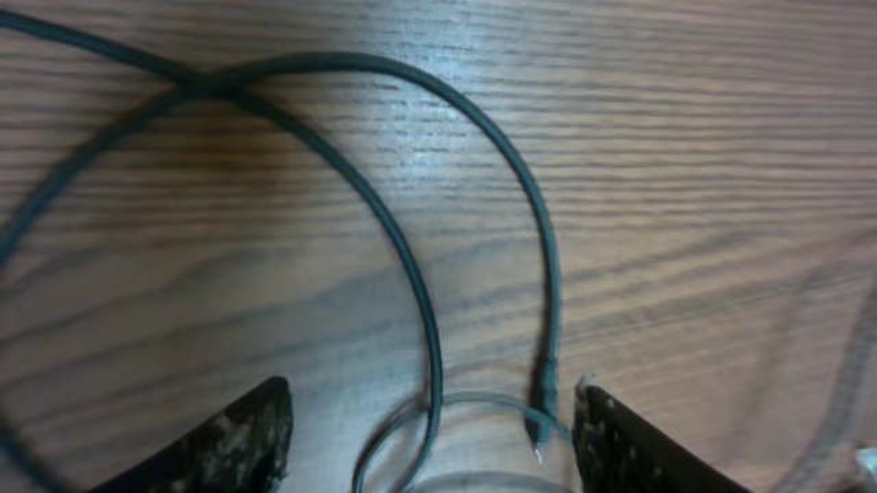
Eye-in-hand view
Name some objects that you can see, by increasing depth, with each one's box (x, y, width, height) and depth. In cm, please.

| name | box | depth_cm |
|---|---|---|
| black cable | [0, 11, 560, 481] | 12.4 |
| black cable | [355, 392, 218, 86] | 16.7 |

